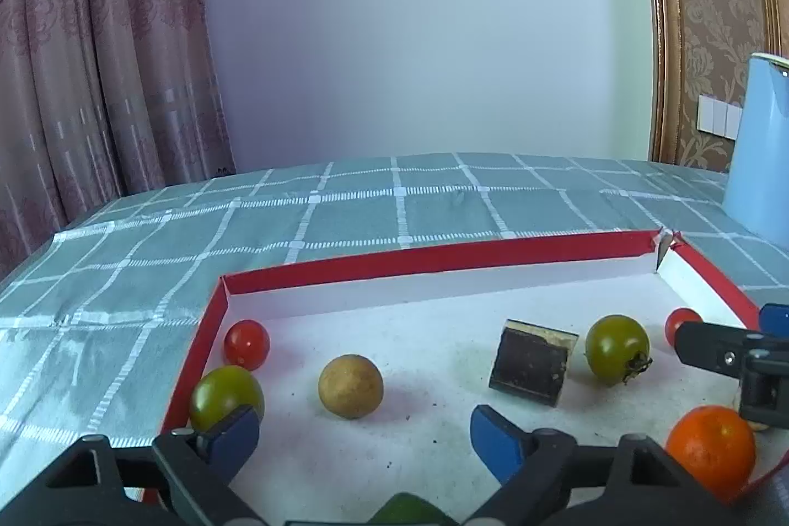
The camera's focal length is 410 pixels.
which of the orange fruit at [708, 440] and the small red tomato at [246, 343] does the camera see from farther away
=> small red tomato
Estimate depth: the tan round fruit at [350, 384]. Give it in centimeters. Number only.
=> 18
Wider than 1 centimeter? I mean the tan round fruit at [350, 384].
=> Yes
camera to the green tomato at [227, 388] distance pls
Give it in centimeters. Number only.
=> 16
